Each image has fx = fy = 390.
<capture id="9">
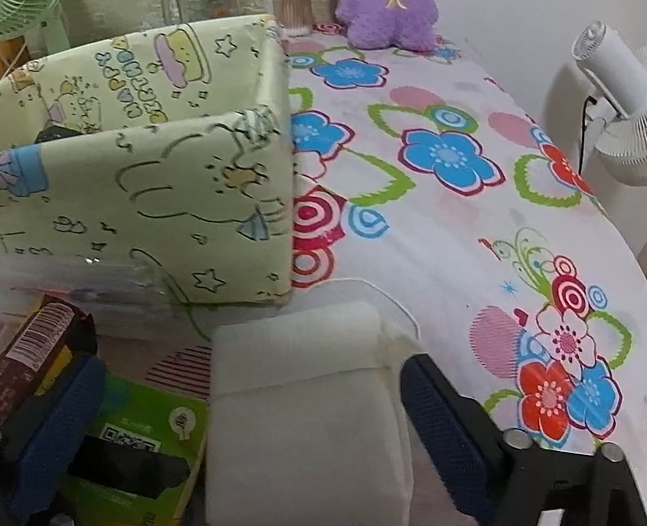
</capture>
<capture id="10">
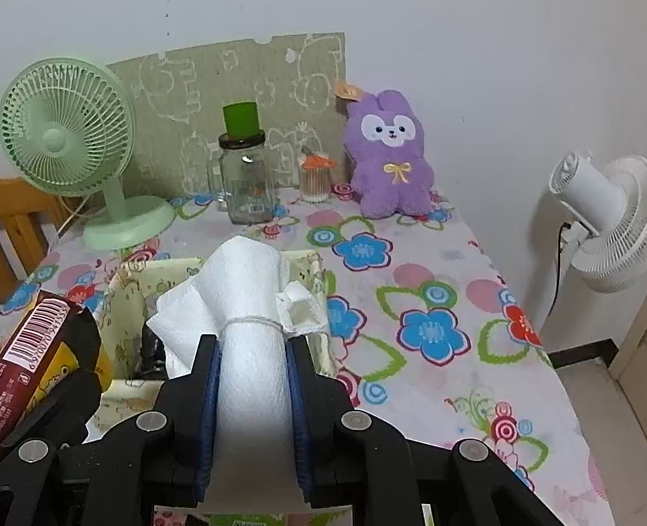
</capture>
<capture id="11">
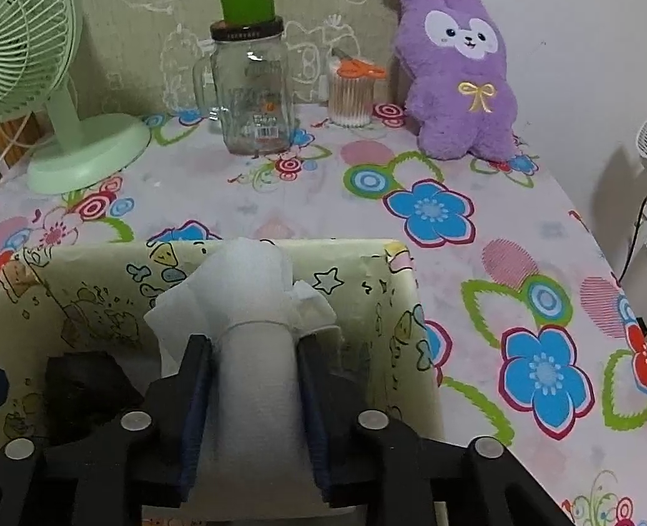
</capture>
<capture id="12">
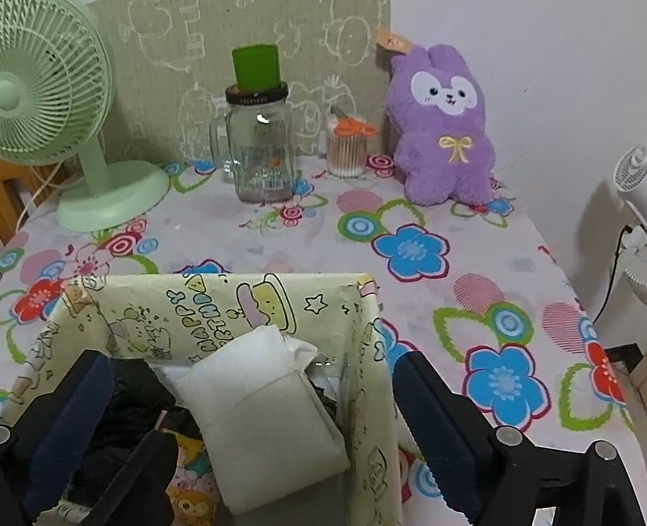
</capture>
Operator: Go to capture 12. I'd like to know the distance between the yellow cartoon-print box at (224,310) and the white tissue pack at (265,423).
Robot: About 80 mm.
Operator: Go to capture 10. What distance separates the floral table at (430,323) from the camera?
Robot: About 416 mm.
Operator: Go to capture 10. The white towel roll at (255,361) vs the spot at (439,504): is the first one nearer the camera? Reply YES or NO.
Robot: NO.
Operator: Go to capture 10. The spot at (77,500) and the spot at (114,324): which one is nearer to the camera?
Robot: The spot at (77,500).
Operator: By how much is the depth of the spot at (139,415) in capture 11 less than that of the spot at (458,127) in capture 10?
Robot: 618 mm.
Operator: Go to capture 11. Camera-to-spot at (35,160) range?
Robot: About 378 mm.
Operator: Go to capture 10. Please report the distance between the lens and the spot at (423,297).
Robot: About 453 mm.
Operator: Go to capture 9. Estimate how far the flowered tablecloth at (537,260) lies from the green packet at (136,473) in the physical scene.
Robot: About 225 mm.
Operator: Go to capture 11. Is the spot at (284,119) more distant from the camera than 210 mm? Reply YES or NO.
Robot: YES.
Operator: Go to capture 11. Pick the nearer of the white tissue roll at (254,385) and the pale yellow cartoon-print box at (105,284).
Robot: The white tissue roll.
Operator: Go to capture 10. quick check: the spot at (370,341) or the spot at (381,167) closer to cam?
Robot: The spot at (370,341).
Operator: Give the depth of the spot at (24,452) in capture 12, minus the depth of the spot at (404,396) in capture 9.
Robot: -59 mm.
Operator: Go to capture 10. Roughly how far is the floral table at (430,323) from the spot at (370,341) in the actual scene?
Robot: About 74 mm.
